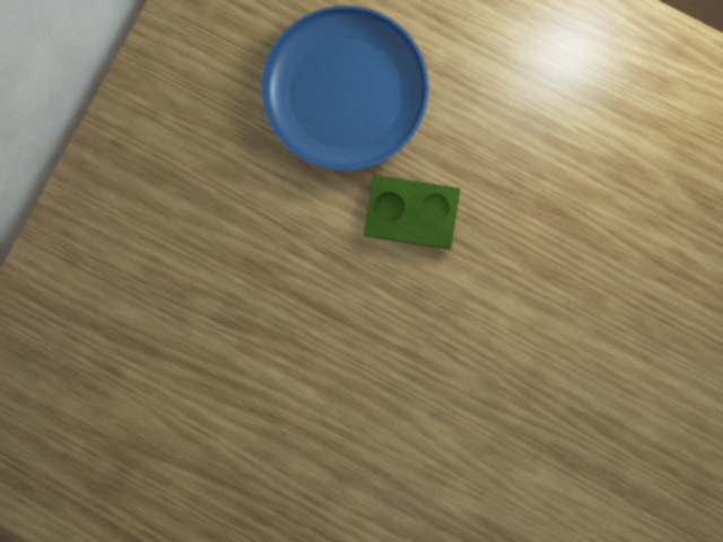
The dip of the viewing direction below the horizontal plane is 88°.
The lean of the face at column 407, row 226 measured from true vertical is 90°.
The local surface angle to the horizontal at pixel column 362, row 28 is 23°.
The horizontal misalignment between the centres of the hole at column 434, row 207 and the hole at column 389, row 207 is 64 millimeters.
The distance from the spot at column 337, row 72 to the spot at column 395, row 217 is 227 millimeters.
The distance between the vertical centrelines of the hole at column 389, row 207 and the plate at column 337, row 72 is 179 millimeters.
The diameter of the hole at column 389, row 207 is 44 millimeters.
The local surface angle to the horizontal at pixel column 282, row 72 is 23°.
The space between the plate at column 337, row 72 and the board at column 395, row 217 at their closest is 11 millimeters.
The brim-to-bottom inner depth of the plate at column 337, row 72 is 25 millimeters.
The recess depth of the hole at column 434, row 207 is 7 millimeters.
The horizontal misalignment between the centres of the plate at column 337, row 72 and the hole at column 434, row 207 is 210 millimeters.
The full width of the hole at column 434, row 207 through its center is 40 millimeters.
